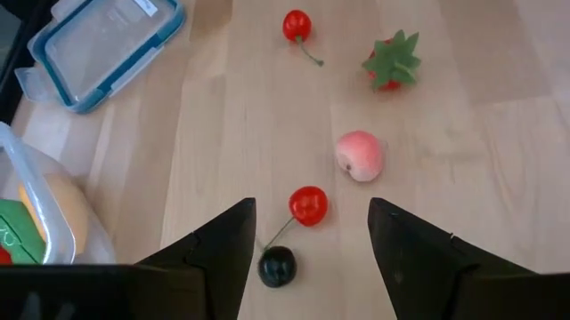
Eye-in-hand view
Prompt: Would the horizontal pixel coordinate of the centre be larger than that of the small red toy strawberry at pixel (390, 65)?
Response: no

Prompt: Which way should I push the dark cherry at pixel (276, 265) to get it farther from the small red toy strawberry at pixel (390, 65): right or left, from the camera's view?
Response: left

